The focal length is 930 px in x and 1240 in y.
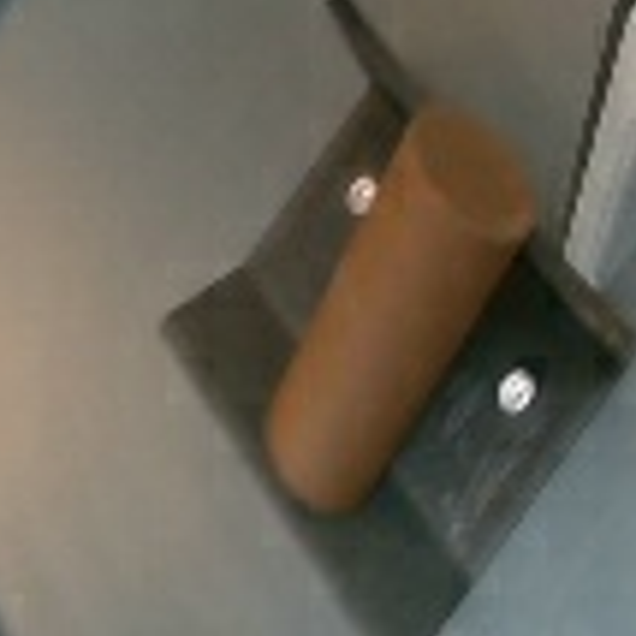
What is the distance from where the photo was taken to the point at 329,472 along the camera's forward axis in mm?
298

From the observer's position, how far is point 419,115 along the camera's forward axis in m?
0.26

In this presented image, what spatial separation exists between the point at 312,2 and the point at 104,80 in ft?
0.30

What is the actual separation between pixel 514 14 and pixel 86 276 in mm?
186

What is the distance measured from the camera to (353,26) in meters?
0.28

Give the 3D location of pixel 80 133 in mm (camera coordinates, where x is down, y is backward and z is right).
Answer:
(-58, -383, -98)

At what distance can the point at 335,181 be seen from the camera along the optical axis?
0.35m

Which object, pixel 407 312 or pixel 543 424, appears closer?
pixel 407 312

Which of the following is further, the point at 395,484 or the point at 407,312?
the point at 395,484

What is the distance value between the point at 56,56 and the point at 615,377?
24.5 centimetres

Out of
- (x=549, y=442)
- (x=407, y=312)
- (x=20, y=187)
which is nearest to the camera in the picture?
(x=407, y=312)

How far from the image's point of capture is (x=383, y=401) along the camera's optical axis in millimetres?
280

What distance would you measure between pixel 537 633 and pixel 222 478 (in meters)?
0.12

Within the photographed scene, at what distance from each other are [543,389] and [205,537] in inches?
5.16

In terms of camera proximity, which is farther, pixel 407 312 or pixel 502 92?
pixel 502 92

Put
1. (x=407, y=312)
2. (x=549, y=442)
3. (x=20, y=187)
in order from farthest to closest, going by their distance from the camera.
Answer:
(x=20, y=187), (x=549, y=442), (x=407, y=312)

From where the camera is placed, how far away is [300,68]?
0.36 metres

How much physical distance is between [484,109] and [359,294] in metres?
0.10

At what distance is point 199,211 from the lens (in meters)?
0.37

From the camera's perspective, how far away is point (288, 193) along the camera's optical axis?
0.36m

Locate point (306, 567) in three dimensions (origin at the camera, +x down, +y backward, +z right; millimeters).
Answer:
(66, -344, -4)

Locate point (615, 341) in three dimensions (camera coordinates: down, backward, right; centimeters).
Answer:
(0.5, -25.6, 8.2)

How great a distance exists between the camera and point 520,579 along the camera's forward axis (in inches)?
12.77
